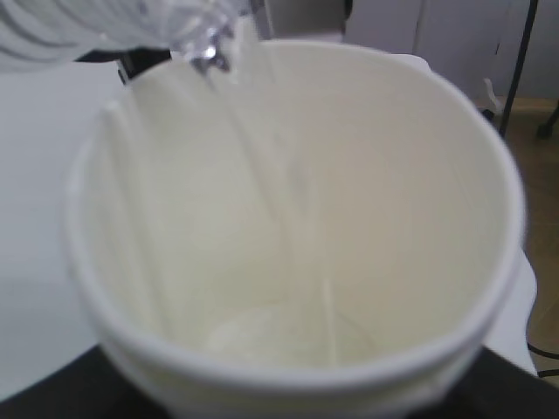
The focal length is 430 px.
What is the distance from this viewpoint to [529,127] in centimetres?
159.7

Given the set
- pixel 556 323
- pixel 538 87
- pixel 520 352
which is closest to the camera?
pixel 520 352

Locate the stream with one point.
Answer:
(272, 175)

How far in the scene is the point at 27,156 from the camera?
1.278 ft

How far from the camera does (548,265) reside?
1090 mm

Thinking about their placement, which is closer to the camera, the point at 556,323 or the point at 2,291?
the point at 2,291

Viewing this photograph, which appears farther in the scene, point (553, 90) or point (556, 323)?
point (553, 90)

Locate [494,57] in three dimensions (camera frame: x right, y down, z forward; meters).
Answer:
(0.713, -0.458, 1.437)

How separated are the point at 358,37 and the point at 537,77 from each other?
729 millimetres

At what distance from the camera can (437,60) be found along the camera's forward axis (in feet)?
4.62

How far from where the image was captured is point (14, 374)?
0.22m

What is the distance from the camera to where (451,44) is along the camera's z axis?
4.527 ft

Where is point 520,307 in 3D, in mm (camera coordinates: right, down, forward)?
(138, 65, 249)

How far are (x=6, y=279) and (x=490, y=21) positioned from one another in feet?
4.87

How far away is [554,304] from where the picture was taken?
1.00 m

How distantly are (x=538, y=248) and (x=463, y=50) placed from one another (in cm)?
66.9

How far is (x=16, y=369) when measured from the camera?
0.743 ft

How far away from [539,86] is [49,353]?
178.9 centimetres
